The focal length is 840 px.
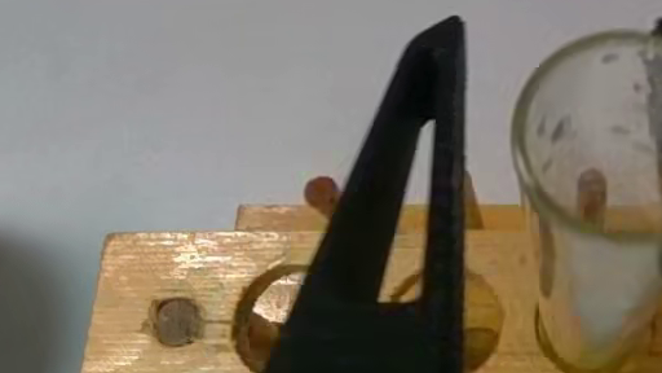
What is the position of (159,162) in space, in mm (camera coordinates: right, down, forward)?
(-56, -9, 300)

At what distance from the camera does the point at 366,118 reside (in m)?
0.285

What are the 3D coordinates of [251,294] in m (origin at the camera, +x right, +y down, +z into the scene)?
(-0.015, 0.021, 0.180)

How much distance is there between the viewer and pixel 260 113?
0.297 meters

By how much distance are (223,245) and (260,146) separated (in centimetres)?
11.2

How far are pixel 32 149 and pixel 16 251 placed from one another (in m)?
0.036

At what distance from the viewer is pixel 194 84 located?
1.008 ft

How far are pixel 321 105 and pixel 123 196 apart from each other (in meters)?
0.072

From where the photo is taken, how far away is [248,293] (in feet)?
0.588

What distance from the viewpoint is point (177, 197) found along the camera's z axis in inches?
11.56

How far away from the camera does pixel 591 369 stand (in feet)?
0.503

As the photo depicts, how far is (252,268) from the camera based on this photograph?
0.180 metres

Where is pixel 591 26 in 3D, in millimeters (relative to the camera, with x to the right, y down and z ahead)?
(90, -55, 275)

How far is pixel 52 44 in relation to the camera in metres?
0.328

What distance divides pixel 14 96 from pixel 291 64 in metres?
0.102

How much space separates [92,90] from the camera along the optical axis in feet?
1.040

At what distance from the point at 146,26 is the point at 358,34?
0.265 feet
